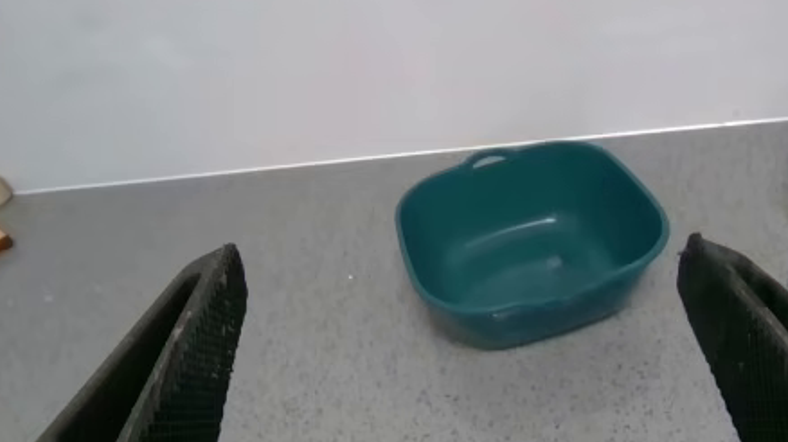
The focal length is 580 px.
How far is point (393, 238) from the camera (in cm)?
65.2
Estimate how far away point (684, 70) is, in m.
0.639
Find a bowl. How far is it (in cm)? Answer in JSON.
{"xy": [531, 229], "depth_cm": 59.5}
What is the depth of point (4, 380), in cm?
62.4
